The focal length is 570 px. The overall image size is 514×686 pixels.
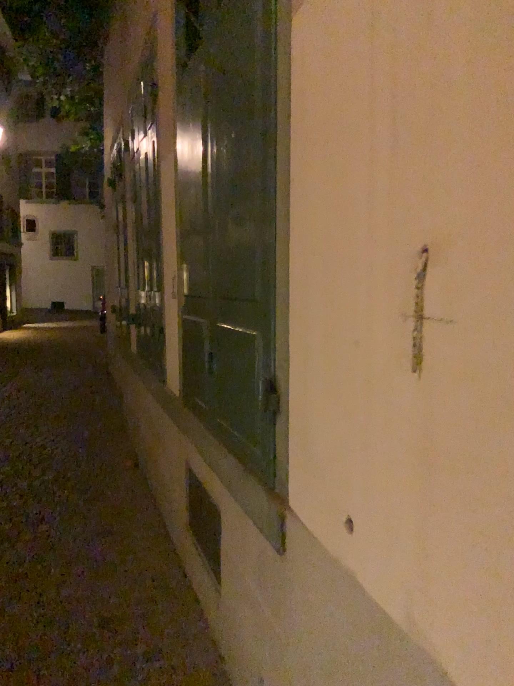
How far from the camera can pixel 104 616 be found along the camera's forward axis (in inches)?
101

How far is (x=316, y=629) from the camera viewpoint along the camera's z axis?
141cm

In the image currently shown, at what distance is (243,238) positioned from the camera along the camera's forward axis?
1938mm

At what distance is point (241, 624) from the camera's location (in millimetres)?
2062

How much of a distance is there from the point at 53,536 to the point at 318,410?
2.60 meters

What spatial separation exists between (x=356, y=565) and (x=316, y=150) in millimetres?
945

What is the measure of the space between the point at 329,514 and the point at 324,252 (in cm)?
61

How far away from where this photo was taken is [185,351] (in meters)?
2.91

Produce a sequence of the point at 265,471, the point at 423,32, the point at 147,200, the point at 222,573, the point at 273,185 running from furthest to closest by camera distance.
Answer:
the point at 147,200
the point at 222,573
the point at 265,471
the point at 273,185
the point at 423,32

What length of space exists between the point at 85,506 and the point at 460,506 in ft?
11.1

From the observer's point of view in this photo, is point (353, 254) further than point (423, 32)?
Yes

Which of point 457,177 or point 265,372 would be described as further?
point 265,372

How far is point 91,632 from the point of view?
245 centimetres

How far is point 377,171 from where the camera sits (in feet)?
3.49

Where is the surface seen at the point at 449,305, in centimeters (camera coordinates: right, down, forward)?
(30, -5, 87)

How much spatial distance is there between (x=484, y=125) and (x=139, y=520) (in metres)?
3.30

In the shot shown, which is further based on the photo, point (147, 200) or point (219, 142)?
point (147, 200)

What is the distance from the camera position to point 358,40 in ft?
3.66

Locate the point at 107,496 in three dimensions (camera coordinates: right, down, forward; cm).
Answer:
(-104, 112, 397)

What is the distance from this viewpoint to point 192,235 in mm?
2686

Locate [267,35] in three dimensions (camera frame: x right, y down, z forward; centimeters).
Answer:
(3, -89, 168)

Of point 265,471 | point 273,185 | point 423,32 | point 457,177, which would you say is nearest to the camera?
point 457,177

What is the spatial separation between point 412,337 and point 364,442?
28 cm
